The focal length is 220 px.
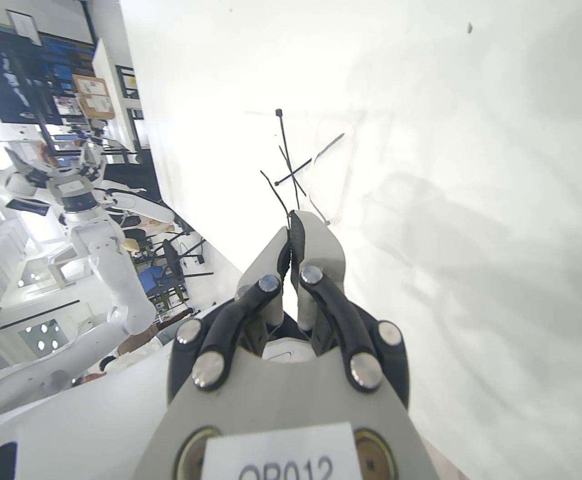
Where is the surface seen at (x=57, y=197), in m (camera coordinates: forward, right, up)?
(0.456, -0.535, 0.077)

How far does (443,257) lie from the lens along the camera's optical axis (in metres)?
0.136

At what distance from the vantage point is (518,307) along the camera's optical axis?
115 mm

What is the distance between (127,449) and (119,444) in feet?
0.055

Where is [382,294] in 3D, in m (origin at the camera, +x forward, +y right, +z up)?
(0.177, 0.077, -0.055)

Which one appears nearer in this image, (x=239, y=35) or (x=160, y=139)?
(x=239, y=35)

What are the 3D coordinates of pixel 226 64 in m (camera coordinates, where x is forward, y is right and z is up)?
(0.255, -0.084, 0.209)

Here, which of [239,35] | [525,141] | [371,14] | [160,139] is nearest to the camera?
[525,141]

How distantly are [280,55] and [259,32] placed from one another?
0.039 metres

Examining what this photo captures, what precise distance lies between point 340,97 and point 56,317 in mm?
5751

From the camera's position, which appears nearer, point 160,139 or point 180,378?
point 180,378

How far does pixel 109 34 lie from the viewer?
312.2cm

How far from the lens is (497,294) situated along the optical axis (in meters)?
0.120

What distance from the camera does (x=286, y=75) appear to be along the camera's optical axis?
194mm

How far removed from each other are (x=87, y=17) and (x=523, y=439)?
6.488 metres

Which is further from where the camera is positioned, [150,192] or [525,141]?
[150,192]

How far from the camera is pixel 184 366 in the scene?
0.211 feet

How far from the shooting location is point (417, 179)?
0.136 m

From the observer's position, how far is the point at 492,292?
0.399 feet

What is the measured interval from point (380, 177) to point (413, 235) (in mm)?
49

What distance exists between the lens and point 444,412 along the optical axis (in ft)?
0.524

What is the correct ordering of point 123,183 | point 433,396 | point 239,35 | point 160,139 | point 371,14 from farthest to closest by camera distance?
1. point 123,183
2. point 160,139
3. point 239,35
4. point 433,396
5. point 371,14

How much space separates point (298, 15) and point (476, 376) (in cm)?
30.2
